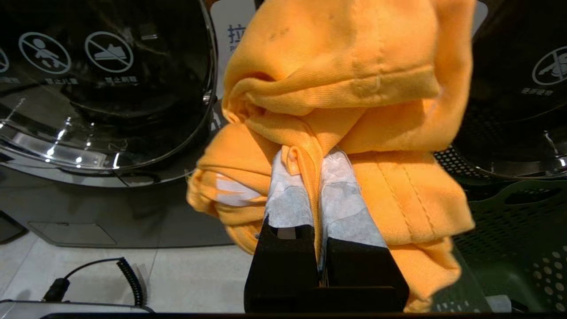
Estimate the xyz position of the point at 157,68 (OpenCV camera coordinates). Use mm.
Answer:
(-165, -119, 371)

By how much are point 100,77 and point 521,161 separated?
0.647 metres

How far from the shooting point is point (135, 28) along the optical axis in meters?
0.332

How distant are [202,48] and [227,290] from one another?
568mm

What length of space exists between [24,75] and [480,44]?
0.561 m

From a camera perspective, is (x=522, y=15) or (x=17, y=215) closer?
(x=522, y=15)

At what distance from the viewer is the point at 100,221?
62.8cm

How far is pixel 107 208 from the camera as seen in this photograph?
0.585 metres

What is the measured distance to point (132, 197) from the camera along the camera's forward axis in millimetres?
559

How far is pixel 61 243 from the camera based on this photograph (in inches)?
28.27

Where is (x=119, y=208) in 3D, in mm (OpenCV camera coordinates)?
(-340, 99, 587)

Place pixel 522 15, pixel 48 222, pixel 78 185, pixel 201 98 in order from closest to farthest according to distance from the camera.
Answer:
pixel 522 15
pixel 201 98
pixel 78 185
pixel 48 222

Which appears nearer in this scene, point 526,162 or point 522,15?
point 522,15

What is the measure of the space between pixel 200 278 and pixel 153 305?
12.0cm

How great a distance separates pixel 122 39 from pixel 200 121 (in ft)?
0.464

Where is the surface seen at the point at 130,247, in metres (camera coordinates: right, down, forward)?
(-0.396, 0.225, 0.732)

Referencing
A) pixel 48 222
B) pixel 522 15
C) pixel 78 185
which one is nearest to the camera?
pixel 522 15

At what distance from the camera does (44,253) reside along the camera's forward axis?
0.734m

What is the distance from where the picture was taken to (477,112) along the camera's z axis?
1.304ft

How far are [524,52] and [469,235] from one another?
402 millimetres

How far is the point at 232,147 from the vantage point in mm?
151

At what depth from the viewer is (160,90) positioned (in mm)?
396

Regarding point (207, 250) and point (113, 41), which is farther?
point (207, 250)
